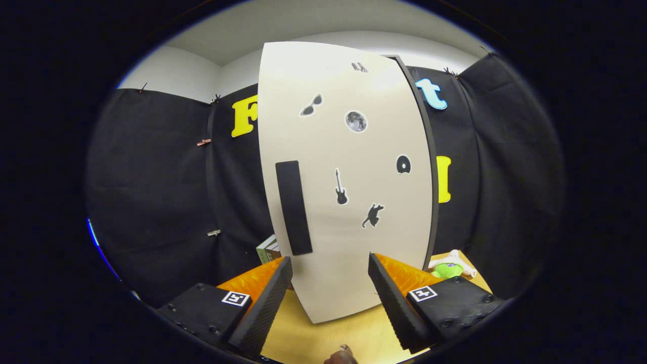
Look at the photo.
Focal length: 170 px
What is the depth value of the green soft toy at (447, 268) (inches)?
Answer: Approx. 16.8 inches.
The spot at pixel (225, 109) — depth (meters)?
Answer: Approx. 0.828 meters.
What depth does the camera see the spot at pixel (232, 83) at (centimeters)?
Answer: Approx. 82.6 centimeters.
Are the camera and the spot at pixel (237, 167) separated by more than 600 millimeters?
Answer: Yes.
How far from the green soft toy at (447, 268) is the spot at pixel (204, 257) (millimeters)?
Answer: Approx. 1243 millimeters.
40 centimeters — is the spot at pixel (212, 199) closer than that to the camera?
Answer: No.
